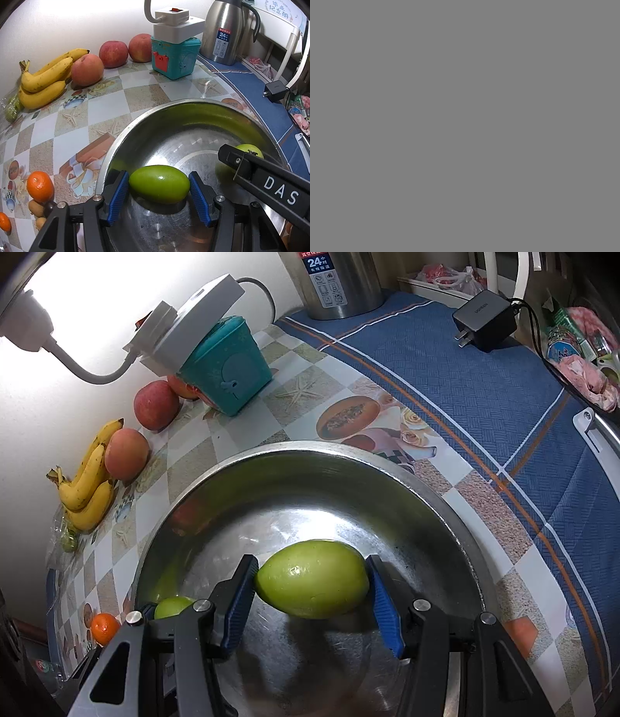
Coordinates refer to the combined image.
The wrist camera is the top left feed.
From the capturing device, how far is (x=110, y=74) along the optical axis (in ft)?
0.863

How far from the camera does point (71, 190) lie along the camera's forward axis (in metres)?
0.118

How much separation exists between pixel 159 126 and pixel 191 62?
16.8 centimetres

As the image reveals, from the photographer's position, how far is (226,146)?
116 millimetres

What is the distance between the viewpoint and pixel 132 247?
7.5 cm

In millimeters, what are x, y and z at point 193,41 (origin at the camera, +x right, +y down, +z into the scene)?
(69, -156, 191)

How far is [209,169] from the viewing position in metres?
0.139

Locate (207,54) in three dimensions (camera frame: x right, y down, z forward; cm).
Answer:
(16.4, -23.4, 34.2)

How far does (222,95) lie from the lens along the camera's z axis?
0.224 meters

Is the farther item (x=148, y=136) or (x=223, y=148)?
(x=148, y=136)

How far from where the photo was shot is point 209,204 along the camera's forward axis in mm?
63

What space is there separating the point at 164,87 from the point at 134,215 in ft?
0.679

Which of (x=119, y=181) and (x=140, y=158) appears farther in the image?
(x=140, y=158)

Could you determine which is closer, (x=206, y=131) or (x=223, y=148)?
(x=223, y=148)

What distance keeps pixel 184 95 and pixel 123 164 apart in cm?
15.9

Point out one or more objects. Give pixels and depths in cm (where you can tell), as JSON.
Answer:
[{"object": "desk", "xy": [134, 92], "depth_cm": 21.8}, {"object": "teal box", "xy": [174, 59], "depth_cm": 20.7}, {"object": "steel bowl", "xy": [122, 138], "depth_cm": 12.6}, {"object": "green fruit", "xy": [159, 184], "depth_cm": 9.6}, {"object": "steel thermos", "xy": [224, 30]}, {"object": "white power strip", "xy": [176, 27]}]

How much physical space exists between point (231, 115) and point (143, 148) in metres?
0.129

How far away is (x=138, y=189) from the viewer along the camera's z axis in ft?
0.337
